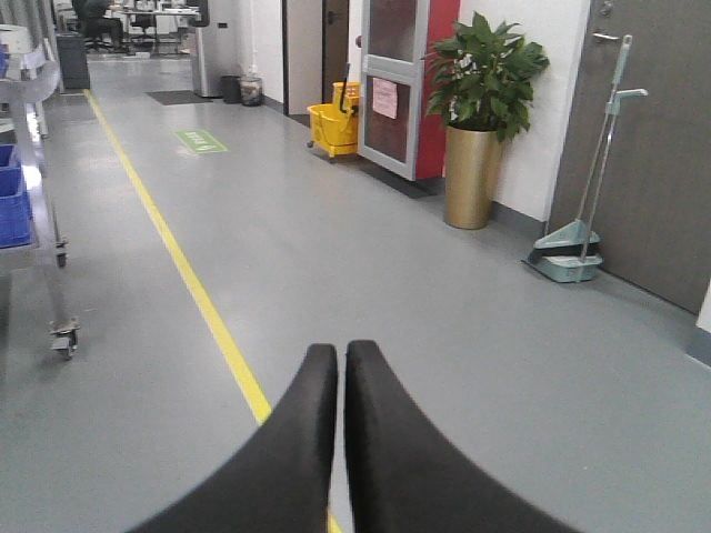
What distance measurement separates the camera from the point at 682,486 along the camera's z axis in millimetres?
1400

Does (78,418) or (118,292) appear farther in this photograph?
(118,292)

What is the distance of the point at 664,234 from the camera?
2.21 metres

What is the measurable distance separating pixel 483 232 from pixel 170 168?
6.880 ft

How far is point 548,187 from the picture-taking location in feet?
8.76

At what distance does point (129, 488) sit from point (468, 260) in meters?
1.73

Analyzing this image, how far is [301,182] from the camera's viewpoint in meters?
3.51

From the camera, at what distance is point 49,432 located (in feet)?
4.91

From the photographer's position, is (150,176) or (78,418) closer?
(78,418)

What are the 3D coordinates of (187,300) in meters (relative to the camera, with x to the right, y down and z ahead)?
(-0.610, 0.230, 2.157)

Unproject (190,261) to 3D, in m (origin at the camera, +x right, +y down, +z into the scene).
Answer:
(-0.679, 0.088, 2.455)

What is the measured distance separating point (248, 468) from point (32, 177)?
1770mm

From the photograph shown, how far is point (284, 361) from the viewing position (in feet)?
5.97

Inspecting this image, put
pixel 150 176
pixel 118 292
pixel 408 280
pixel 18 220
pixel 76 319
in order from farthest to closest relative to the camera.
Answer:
pixel 150 176, pixel 408 280, pixel 118 292, pixel 76 319, pixel 18 220

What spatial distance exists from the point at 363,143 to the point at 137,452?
265.7 centimetres

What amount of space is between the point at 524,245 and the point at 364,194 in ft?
3.39

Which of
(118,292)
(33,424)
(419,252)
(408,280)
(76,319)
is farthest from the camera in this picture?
(419,252)

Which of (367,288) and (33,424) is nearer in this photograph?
(33,424)

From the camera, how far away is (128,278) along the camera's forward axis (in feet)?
7.56

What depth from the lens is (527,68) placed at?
2547mm

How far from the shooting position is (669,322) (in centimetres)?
213.9

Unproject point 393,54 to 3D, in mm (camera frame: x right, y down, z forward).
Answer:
(302, -1106, 3257)

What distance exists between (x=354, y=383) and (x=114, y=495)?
1457 mm
